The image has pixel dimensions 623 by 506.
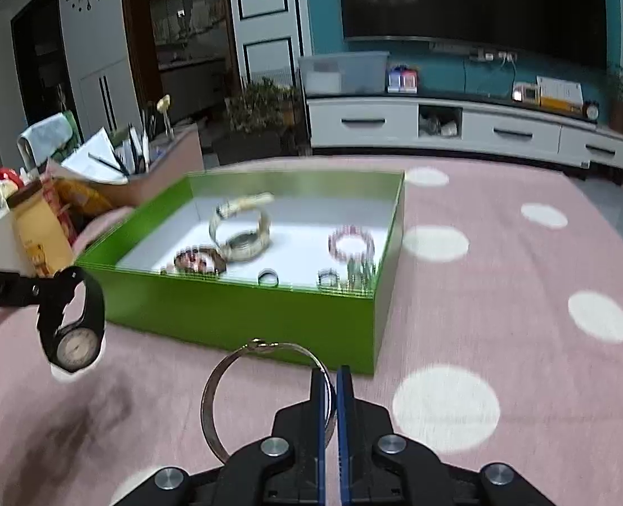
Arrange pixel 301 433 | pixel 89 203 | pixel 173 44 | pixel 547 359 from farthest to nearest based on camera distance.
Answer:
pixel 173 44 → pixel 89 203 → pixel 547 359 → pixel 301 433

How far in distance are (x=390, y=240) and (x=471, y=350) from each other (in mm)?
103

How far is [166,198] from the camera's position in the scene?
392 millimetres

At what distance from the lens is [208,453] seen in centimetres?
18.6

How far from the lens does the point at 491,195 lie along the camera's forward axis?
1.475 feet

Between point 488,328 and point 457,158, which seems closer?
point 488,328

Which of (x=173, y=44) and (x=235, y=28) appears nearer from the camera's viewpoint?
(x=235, y=28)

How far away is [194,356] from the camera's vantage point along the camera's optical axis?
258 mm

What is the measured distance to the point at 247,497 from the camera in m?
0.06

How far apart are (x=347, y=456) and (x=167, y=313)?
0.22 metres

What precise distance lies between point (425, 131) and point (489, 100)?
1.364ft

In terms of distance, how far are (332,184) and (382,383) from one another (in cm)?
22.6

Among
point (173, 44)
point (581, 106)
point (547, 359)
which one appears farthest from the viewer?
point (173, 44)

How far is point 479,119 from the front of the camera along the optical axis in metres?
1.60

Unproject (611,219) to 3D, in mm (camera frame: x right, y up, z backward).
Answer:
(1442, 211, -1211)

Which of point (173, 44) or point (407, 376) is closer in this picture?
point (407, 376)

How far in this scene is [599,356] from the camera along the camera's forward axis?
19.8 centimetres

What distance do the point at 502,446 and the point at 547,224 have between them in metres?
0.32

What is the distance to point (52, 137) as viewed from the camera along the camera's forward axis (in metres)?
0.55

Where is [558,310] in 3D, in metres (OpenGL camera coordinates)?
(0.219, -0.046, -0.248)

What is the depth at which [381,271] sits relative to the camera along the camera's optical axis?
21.0 centimetres

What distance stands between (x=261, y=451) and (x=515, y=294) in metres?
0.28

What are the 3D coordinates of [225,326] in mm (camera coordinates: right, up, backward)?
(-62, -51, -239)
